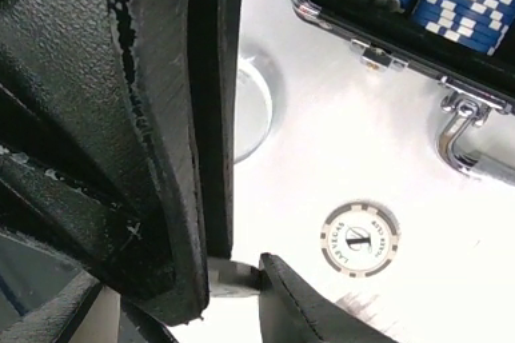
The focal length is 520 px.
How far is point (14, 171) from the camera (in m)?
0.103
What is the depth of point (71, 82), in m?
0.084
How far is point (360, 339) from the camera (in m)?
0.082
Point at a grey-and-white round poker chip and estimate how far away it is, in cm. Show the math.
Position in the image: (359, 235)
Opposite edges: (320, 239), (398, 239)
Size in the image = 398 − 320 = 78 px
Actual size ≈ 4.0 cm
Distance from the camera = focal length × actual size ÷ size in the image = 520 × 4.0 ÷ 78 = 26.7 cm
